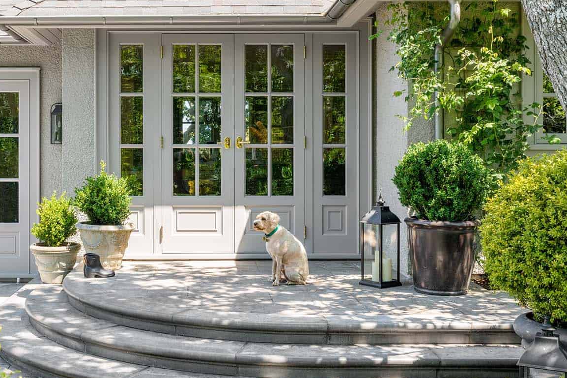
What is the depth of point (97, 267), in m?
6.645
